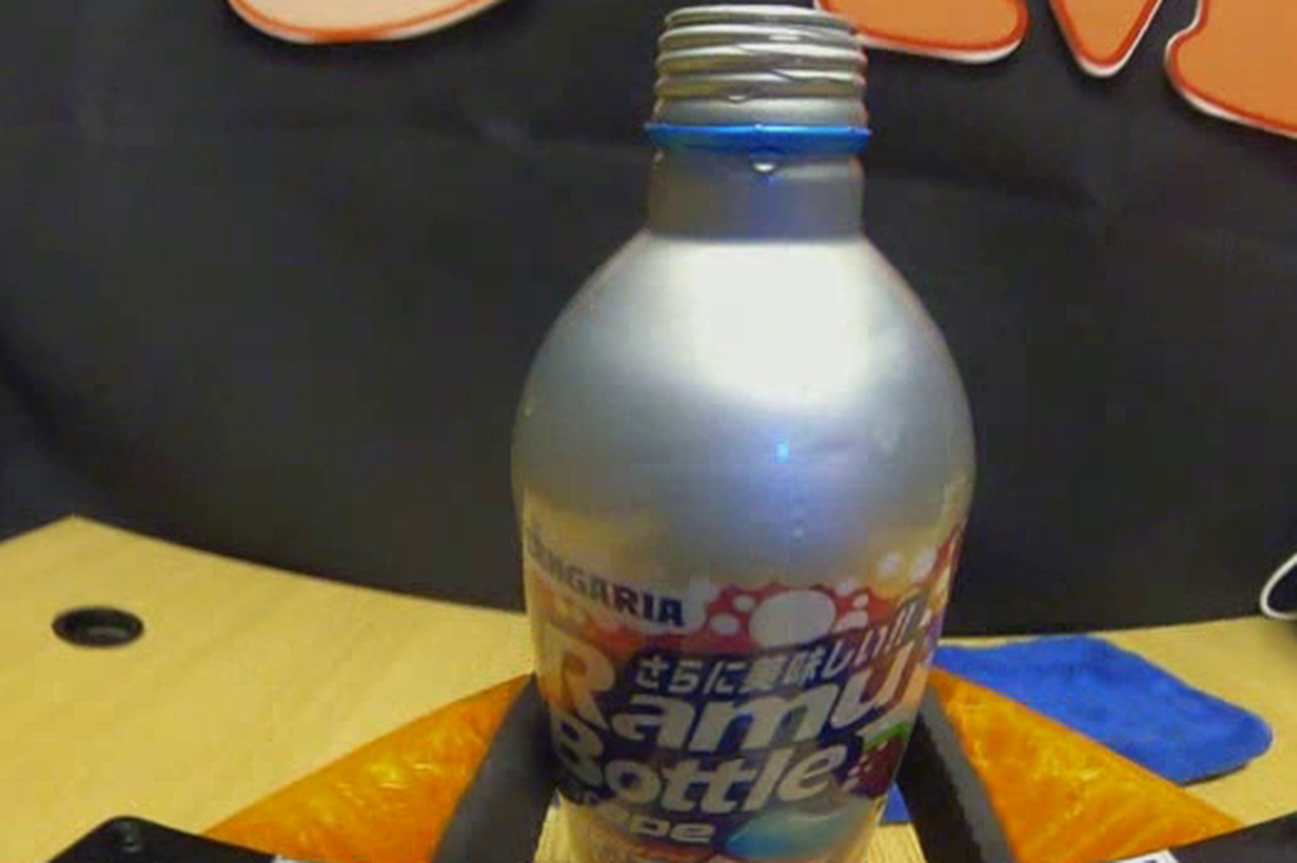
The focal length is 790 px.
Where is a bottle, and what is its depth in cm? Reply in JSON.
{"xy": [747, 420], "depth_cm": 8.7}
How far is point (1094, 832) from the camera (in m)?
0.080
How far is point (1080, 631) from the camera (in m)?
0.429
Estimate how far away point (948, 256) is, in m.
0.375
